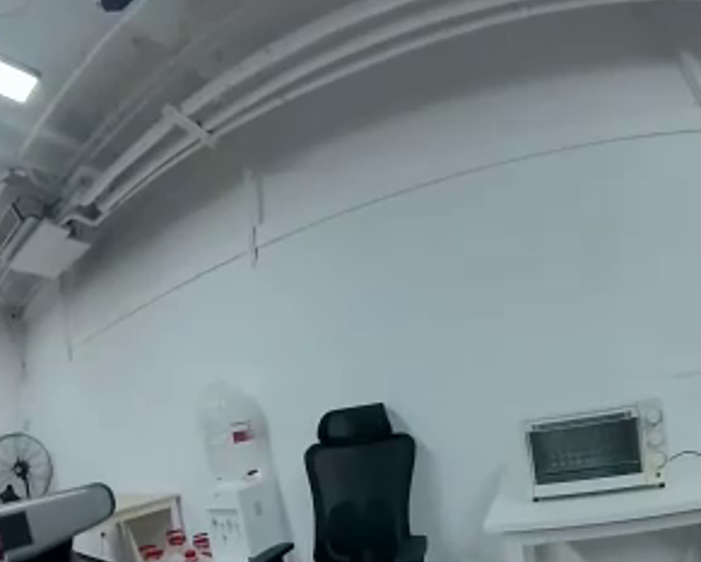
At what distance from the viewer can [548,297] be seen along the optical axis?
1.35 metres

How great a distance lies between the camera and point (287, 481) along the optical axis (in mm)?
1704

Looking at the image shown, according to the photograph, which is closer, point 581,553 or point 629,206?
point 581,553

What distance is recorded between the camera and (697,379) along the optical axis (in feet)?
3.18

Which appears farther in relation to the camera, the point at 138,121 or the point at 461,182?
the point at 138,121

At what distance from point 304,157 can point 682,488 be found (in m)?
2.35

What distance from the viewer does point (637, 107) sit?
141.1 cm

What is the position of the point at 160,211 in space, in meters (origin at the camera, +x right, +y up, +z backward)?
(-1.489, 0.597, -2.893)

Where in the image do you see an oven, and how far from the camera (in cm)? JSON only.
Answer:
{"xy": [598, 449], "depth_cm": 76.4}

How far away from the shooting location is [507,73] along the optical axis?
5.868 ft

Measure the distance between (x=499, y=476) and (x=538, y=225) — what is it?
42.85 inches

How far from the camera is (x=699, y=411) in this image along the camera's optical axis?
3.043ft

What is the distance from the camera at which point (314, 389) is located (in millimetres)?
1762

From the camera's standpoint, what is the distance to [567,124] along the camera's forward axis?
5.075 feet

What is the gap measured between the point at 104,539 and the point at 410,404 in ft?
10.17

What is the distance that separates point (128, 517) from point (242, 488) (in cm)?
87.6

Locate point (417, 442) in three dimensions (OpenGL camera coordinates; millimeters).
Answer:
(282, -691, -1440)

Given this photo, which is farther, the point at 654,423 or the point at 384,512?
the point at 384,512
